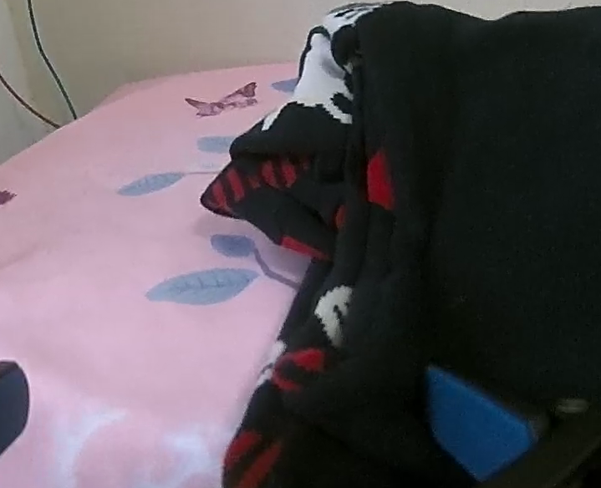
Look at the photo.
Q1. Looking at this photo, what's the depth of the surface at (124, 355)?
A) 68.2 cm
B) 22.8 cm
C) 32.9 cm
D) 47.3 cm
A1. B

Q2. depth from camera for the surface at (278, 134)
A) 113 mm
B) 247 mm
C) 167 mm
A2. B

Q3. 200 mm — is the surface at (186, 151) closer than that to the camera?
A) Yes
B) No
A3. B

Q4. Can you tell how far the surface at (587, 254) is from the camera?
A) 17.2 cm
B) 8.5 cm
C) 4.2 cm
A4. A

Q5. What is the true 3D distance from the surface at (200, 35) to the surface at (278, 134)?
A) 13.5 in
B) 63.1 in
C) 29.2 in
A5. A

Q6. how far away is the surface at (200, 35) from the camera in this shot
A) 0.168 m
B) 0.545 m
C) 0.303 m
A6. B

